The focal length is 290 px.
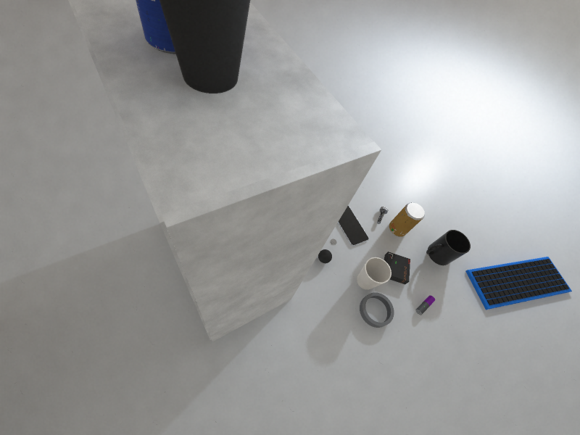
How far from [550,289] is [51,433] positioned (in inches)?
56.50

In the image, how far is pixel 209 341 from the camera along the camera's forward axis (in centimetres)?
74.2

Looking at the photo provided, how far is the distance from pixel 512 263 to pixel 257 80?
3.588ft

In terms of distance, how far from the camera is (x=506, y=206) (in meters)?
1.17

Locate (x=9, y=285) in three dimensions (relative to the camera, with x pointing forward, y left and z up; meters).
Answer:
(0.734, 0.708, -0.171)

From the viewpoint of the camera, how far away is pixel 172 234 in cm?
24.7

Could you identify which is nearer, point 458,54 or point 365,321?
point 365,321

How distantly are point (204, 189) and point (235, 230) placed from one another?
61 mm

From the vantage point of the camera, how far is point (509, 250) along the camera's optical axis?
1.06m

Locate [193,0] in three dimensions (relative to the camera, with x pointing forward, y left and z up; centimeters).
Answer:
(23.9, 7.9, 17.8)

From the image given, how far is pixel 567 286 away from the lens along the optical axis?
99.4 cm

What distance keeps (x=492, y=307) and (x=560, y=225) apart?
57.4 cm

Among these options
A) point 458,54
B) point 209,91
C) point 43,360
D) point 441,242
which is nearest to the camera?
point 209,91

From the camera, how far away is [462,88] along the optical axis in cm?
158.6

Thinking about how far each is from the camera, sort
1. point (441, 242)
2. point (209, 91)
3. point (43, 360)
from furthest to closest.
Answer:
point (441, 242) > point (43, 360) > point (209, 91)

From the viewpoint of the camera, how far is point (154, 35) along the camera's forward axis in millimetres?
333

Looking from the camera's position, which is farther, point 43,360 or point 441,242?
point 441,242

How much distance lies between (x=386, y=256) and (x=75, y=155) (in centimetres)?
107.2

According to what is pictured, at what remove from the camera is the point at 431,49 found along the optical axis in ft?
5.76

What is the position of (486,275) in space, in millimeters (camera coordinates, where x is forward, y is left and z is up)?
(965, -652, -191)

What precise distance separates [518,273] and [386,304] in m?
0.51

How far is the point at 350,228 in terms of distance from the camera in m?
0.98
